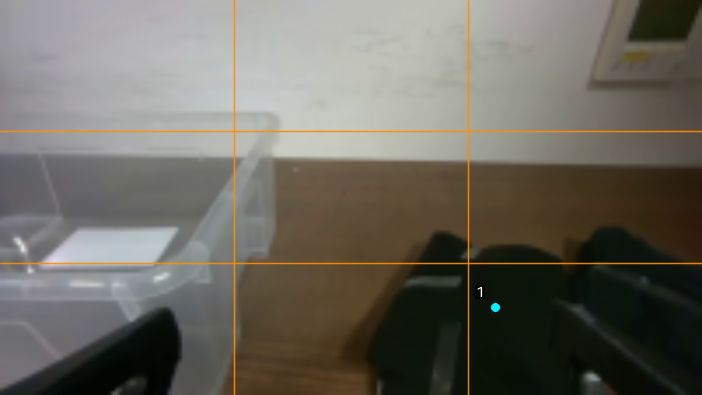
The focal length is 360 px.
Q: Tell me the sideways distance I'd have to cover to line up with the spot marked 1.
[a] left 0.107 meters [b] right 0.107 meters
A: b
